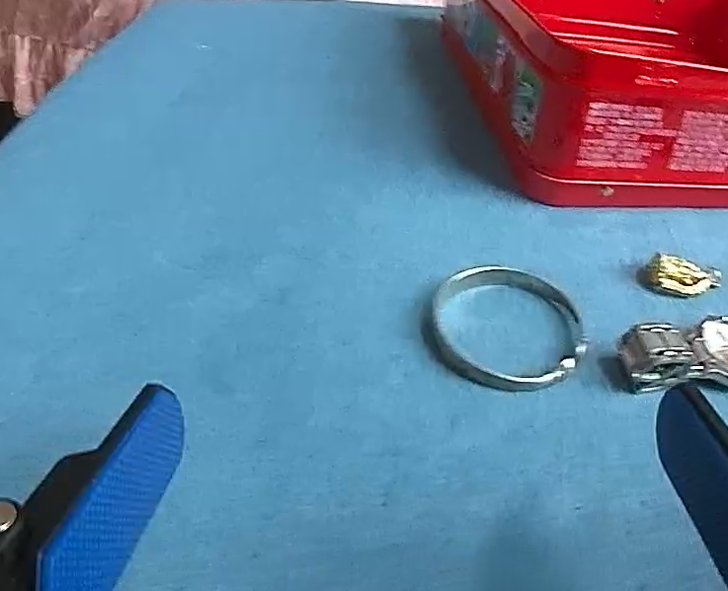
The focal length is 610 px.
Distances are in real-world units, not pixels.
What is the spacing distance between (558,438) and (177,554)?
0.334ft

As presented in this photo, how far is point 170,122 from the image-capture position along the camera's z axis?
27.9 centimetres

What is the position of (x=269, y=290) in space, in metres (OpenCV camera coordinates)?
(-0.031, -0.001, 0.195)

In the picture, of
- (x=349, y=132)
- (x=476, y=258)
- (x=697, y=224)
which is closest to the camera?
(x=476, y=258)

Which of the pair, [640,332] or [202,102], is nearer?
[640,332]

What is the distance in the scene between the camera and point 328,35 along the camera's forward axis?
38.3cm

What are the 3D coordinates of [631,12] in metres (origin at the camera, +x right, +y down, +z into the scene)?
(0.202, -0.213, 0.392)

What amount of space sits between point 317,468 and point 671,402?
0.085 meters

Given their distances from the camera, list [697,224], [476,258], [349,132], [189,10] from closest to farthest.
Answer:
[476,258], [697,224], [349,132], [189,10]

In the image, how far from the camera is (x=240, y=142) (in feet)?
0.875

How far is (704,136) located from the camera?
0.218m

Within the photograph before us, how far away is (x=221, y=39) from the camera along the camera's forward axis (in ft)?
1.222

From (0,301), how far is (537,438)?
0.582 feet

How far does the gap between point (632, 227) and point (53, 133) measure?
0.275m

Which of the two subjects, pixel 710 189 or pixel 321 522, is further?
pixel 710 189

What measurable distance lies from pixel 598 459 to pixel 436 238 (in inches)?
3.99

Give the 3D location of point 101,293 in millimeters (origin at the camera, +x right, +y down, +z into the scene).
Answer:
(-88, 1, 190)

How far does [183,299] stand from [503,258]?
11.1 centimetres

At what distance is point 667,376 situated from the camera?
16.6cm

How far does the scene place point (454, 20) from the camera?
1.140ft

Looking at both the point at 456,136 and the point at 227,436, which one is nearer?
the point at 227,436

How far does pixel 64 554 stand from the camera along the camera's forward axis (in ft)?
0.233

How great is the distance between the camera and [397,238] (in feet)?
0.715
